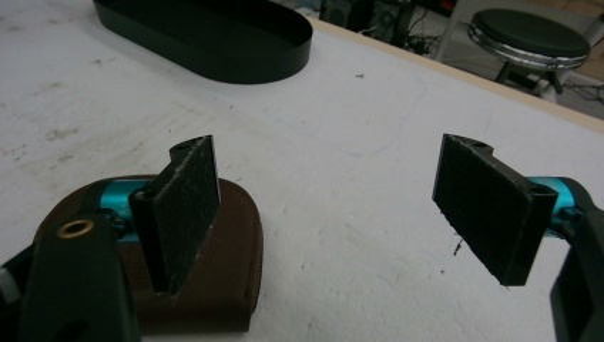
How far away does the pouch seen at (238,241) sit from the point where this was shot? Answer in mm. 159
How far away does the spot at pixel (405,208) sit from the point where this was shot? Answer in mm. 219
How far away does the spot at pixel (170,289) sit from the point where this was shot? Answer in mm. 76
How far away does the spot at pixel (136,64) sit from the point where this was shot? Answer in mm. 318
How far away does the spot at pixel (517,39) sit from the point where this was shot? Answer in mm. 771
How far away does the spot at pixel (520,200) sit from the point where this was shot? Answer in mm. 75
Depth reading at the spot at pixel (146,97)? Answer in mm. 280
